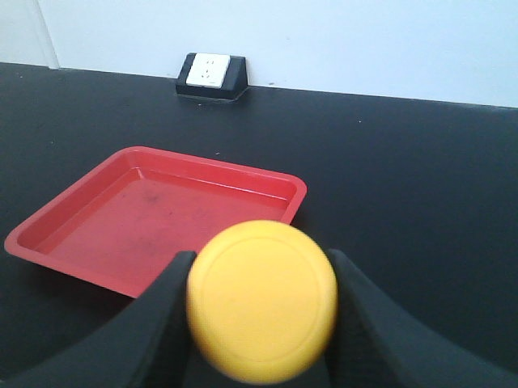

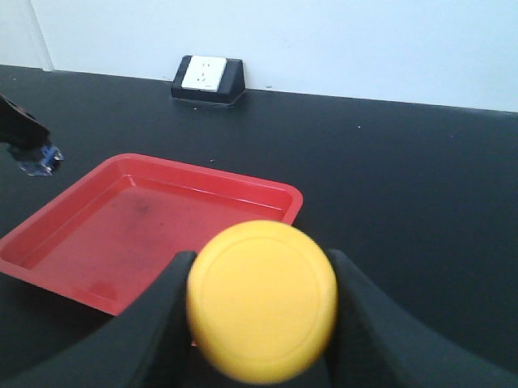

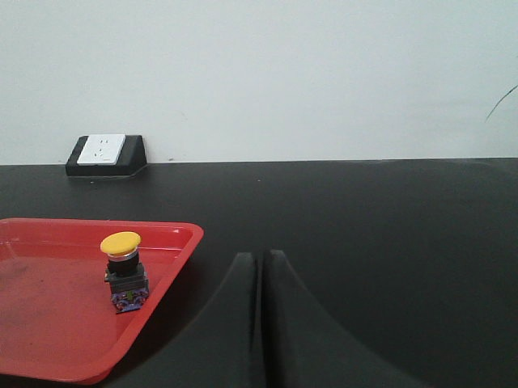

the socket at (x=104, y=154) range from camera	87.3 centimetres
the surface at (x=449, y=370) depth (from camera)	32.8 centimetres
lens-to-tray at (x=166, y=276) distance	42.2 centimetres
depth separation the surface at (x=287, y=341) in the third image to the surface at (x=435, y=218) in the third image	51.1 centimetres
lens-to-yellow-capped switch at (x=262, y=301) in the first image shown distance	9.8 centimetres
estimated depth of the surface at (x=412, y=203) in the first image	56.9 centimetres
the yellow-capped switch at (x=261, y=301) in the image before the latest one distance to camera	9.2 centimetres
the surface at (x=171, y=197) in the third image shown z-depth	72.3 centimetres
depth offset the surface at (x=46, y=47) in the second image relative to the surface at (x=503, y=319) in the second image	66.9 centimetres
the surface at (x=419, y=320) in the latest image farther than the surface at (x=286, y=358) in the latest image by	31.8 centimetres
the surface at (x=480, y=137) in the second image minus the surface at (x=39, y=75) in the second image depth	-38.7 centimetres
